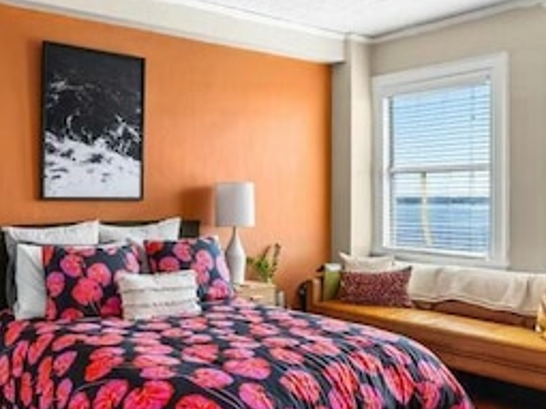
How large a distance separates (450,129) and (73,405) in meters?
3.91

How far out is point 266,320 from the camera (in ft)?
10.1

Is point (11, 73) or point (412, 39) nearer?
point (11, 73)

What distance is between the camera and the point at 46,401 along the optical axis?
7.82 ft

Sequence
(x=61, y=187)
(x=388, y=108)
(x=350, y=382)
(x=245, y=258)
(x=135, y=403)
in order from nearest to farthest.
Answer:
(x=135, y=403) → (x=350, y=382) → (x=61, y=187) → (x=245, y=258) → (x=388, y=108)

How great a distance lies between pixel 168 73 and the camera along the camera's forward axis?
4356 millimetres

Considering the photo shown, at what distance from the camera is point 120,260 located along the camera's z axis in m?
3.26

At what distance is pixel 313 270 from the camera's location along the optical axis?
5453 millimetres

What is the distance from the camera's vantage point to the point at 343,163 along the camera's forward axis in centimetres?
551

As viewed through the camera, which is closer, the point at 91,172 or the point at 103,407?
the point at 103,407

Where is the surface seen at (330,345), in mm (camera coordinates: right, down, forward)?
(218, 586, 2591)

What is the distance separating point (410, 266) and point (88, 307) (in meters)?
2.84

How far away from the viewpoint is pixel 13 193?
3.54 metres

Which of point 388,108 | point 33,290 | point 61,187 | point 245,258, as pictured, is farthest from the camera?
point 388,108

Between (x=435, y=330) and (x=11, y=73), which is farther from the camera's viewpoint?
(x=435, y=330)

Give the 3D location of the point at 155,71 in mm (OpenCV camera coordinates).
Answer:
(-858, -946, 4271)

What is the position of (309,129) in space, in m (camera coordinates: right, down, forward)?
(0.28, -0.65, 5.42)

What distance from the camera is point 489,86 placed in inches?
195

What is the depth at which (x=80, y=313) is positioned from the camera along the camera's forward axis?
3.01m

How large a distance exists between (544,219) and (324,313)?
168 cm

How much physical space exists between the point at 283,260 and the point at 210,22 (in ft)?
6.61

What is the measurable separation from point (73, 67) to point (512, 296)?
3347 millimetres

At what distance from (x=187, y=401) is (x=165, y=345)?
594mm
